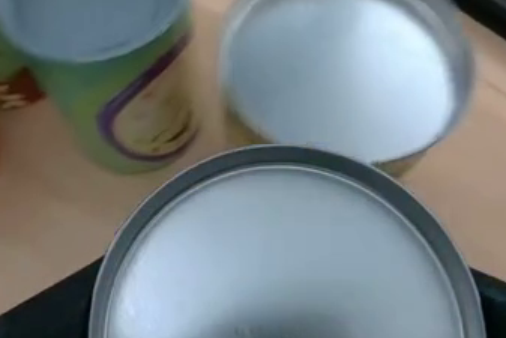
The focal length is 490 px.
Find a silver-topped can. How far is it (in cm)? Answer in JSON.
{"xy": [349, 65], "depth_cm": 13.4}
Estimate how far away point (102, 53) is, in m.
0.15
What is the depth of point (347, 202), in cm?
9.0
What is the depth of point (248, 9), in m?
0.14
